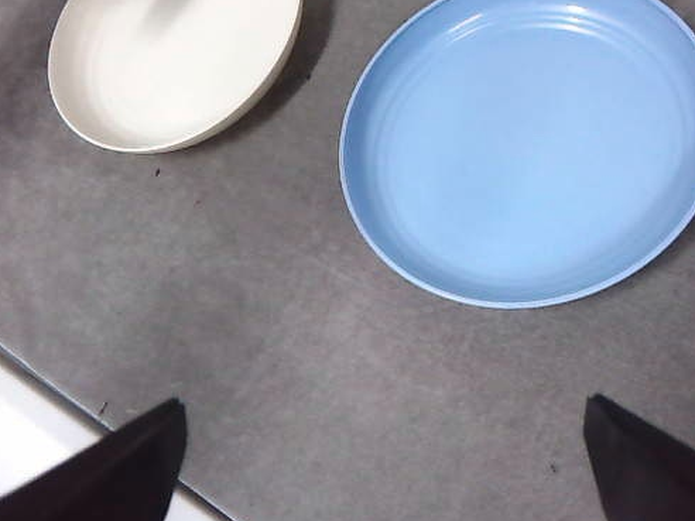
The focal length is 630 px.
The spot at pixel <329, 198> is less than 300 millimetres from camera, true? Yes or no?
no
What is the depth value of the white plate @ <177, 36>? A rough figure will do.
approx. 469 millimetres
How far apart are the white plate @ <177, 36> and the blue plate @ <533, 133> in real space, point to point? A rough figure will do.
approx. 269 millimetres
Could you work out the distance between the spot at pixel <329, 198> and the spot at pixel <218, 27>? A rough figure will do.
approx. 161 millimetres
